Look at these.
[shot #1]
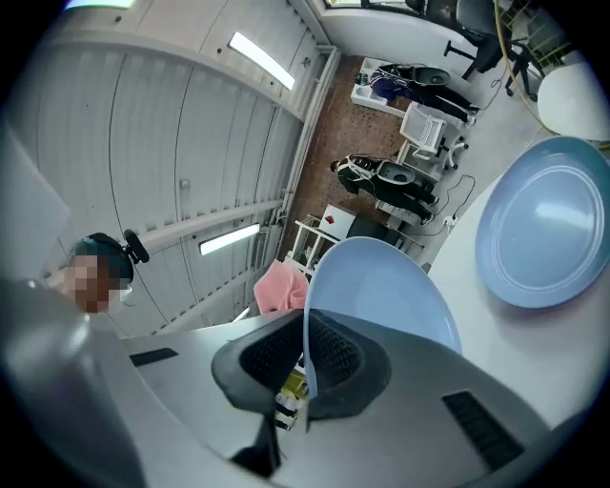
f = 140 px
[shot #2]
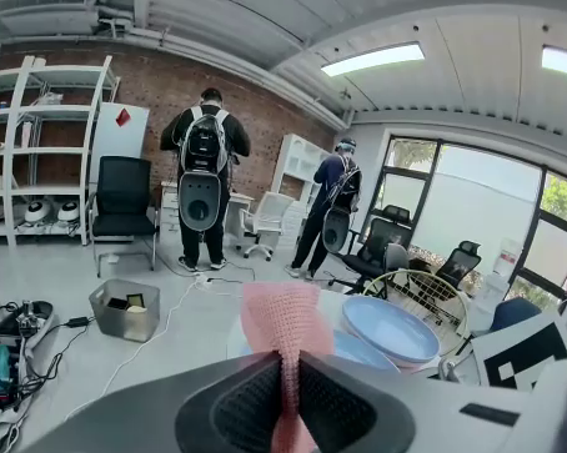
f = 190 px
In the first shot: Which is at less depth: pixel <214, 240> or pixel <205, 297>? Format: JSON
{"value": "pixel <214, 240>"}
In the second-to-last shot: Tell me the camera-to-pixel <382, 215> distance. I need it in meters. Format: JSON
{"value_m": 2.66}
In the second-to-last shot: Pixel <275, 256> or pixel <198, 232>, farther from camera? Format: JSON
{"value": "pixel <275, 256>"}
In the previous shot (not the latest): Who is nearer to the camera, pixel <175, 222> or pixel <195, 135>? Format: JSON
{"value": "pixel <195, 135>"}
